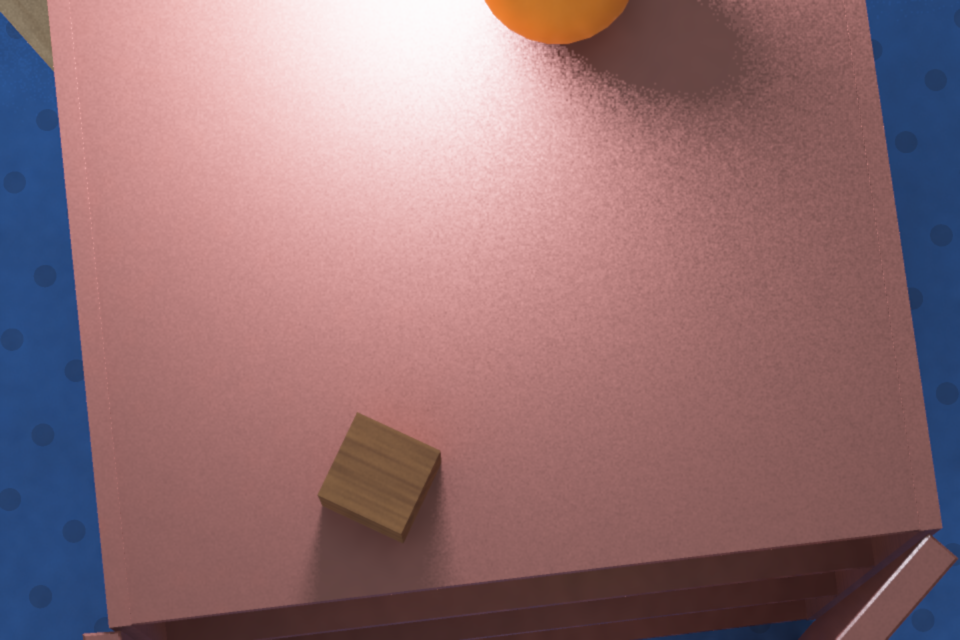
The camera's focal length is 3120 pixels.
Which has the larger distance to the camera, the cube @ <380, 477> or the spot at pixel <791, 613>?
That would be the spot at pixel <791, 613>.
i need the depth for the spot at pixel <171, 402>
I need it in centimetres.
It's about 115 centimeters away.
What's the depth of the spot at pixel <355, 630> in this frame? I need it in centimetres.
Around 140 centimeters.
